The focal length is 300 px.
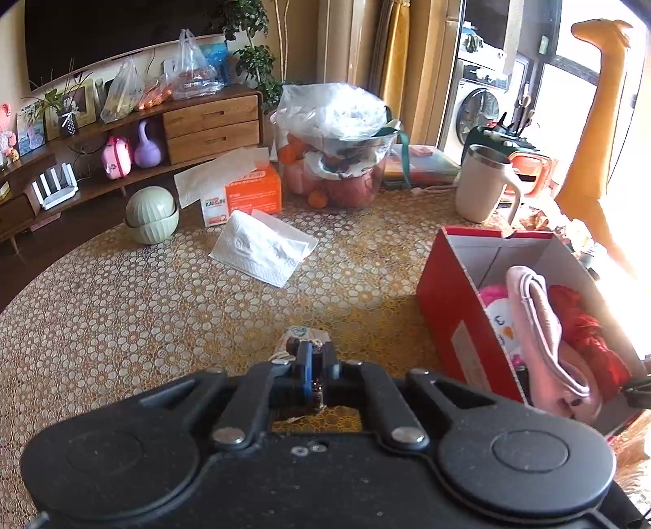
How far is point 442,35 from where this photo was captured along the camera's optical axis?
1.110 metres

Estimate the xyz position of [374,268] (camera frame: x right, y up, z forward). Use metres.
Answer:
(0.074, 0.012, 0.408)

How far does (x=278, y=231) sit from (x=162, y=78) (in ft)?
4.530

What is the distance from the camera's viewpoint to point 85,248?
414 millimetres

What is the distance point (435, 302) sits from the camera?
31.9 cm

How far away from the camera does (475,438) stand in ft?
0.179

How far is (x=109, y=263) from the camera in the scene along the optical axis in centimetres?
39.2

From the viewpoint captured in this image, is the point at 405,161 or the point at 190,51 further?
the point at 190,51

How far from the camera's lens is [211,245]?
42.7 cm

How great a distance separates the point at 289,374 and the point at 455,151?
2.051 m

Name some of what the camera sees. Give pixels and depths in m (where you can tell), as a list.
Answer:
- bagged glass fruit bowl (338,163)
- white tissue pack (265,248): 0.406 m
- orange tissue box (252,191): 0.439 m
- green lidded bowl (151,214): 0.379 m
- cream mug (484,183): 0.450 m
- red cardboard box (448,309): 0.285 m

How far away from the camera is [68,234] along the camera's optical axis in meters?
1.161

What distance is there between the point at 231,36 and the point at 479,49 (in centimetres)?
145.3

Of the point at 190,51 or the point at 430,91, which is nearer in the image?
the point at 190,51

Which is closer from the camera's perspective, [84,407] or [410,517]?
[410,517]

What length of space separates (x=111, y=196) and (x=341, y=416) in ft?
5.531

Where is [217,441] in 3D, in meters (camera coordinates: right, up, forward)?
(-0.022, -0.035, 0.056)

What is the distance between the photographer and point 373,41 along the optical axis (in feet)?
4.079
